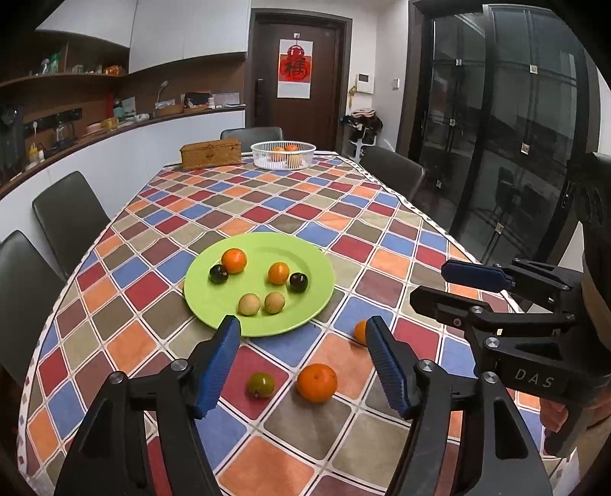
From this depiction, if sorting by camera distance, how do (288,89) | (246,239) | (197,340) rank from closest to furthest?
(197,340)
(246,239)
(288,89)

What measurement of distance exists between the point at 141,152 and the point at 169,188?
1.297 meters

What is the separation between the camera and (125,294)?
11.82 inches

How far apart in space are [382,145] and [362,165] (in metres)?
1.298

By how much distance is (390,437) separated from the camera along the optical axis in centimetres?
17.3

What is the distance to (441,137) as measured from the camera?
135.8cm

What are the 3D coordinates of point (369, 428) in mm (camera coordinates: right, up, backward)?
(66, -168, -183)

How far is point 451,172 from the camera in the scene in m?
1.355

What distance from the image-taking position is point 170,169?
0.867m

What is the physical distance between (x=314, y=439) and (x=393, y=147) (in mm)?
2105

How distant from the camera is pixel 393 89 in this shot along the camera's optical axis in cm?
153.9

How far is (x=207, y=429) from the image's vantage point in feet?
0.563

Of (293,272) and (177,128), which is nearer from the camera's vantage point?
(293,272)

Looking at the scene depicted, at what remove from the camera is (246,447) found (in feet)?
0.536

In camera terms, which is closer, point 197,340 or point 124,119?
point 197,340

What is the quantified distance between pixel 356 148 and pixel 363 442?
2.239m

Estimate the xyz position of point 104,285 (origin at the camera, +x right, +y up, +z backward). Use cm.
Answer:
(-35.5, -4.7, -30.7)
